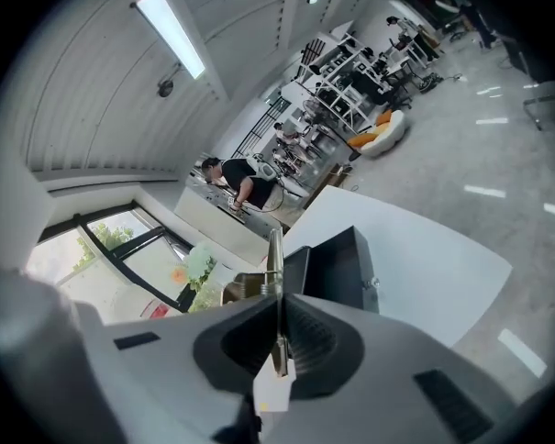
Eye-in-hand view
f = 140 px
The container at (x=344, y=265) sits 276 millimeters from the camera.
The surface at (x=173, y=186) sits 2244 millimeters from the camera.
The surface at (x=305, y=255) sits 325 millimeters from the camera.
